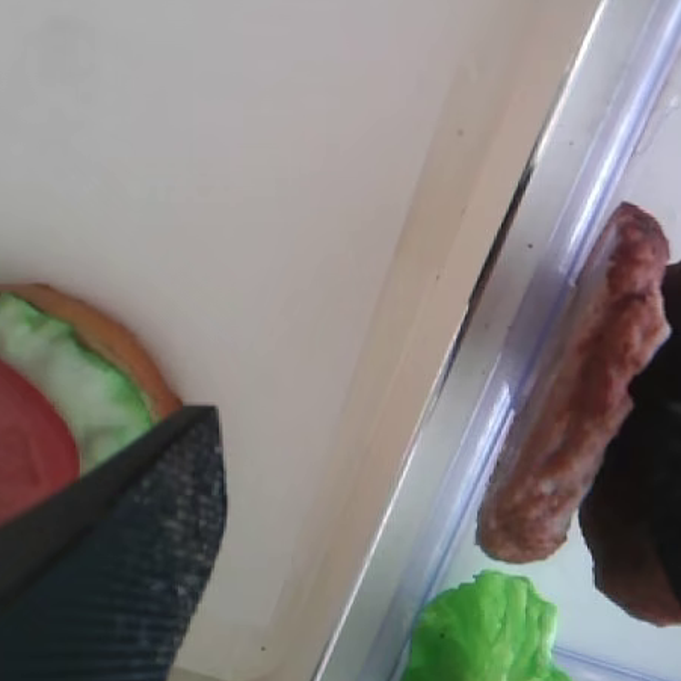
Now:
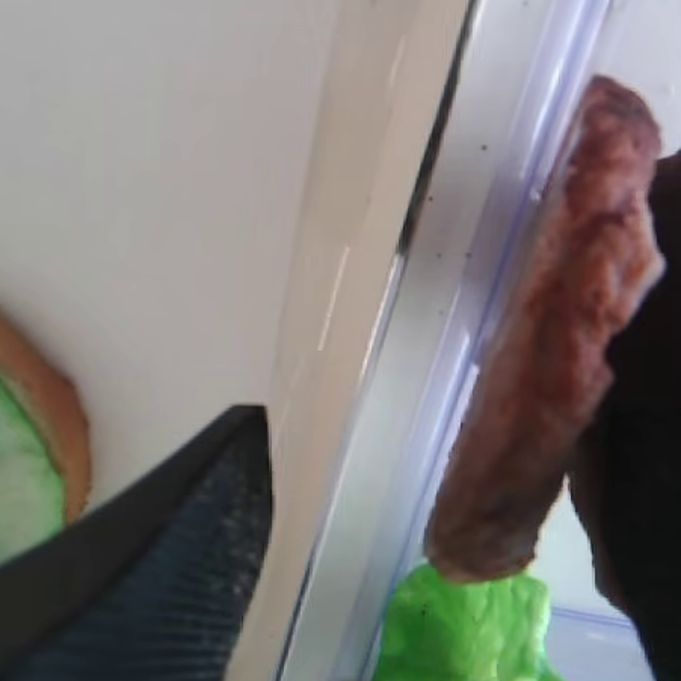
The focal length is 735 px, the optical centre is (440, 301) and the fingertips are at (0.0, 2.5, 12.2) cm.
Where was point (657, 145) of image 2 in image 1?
[667, 253]
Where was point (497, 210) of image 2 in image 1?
[538, 294]
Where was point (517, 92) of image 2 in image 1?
[559, 207]
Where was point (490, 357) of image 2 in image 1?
[545, 387]
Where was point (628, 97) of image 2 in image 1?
[648, 219]
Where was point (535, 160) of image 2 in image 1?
[572, 258]
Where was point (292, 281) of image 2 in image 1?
[371, 335]
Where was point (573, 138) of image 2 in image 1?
[609, 243]
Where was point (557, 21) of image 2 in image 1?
[595, 159]
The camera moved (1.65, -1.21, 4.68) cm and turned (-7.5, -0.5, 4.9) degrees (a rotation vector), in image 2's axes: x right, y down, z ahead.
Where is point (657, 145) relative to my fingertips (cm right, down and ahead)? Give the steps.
Same point in image 1: (667, 253)
Lens distortion: small
Without the rotation = (667, 253) rotated by (7.5, 0.5, -4.9) degrees = (669, 135)
Disparity in x = 669 - 657 = 12 px
Pixels from centre = 669 - 440 = 229 px
Depth = (focal length * move right - pixels from centre * move ahead) / disparity = (735 * 1.65 - 229 * 4.68) / 12 = (1212.75 - 1071.72) / 12 = 141.03 / 12 = 11.8 cm
Right of the camera = (x - centre x) * depth / focal length = (657 - 440) * 11.8 / 735 = 3.5 cm
Down from the camera = (y - centre y) * depth / focal length = (145 - 301) * 11.8 / 735 = -2.5 cm
Offset = (right, down, depth) - fingertips = (3.5, -2.5, 11.8) - (0.0, 2.5, 12.2) = (3.5, -5.0, -0.4) cm
Would the fingertips close on that exact spot? no
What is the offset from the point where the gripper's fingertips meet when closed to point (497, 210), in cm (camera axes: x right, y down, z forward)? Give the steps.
Same point in image 1: (538, 294)
Lens distortion: small
Without the rotation = (538, 294) rotated by (7.5, 0.5, -4.9) degrees = (540, 188)
Disparity in x = 540 - 497 = 43 px
Pixels from centre = 540 - 440 = 100 px
Depth = (focal length * move right - pixels from centre * move ahead) / disparity = (735 * 1.65 - 100 * 4.68) / 43 = (1212.75 - 468) / 43 = 744.75 / 43 = 17.3 cm
Right of the camera = (x - centre x) * depth / focal length = (497 - 440) * 17.3 / 735 = 1.3 cm
Down from the camera = (y - centre y) * depth / focal length = (210 - 301) * 17.3 / 735 = -2.1 cm
Offset = (right, down, depth) - fingertips = (1.3, -2.1, 17.3) - (0.0, 2.5, 12.2) = (1.3, -4.6, 5.1) cm
Would the fingertips close on that exact spot? no
